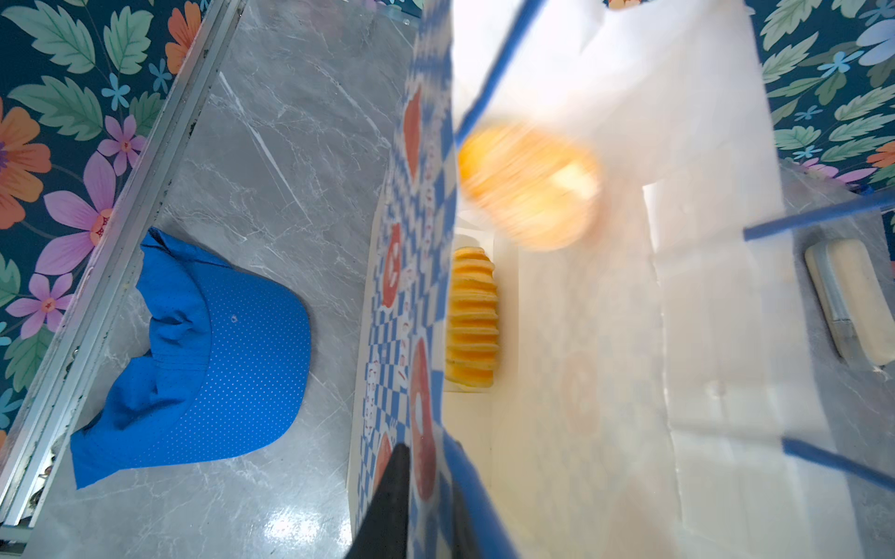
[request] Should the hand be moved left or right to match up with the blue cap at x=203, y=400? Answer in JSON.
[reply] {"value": "left"}
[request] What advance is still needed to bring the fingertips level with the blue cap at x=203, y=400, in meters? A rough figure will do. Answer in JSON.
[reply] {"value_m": 0.14}
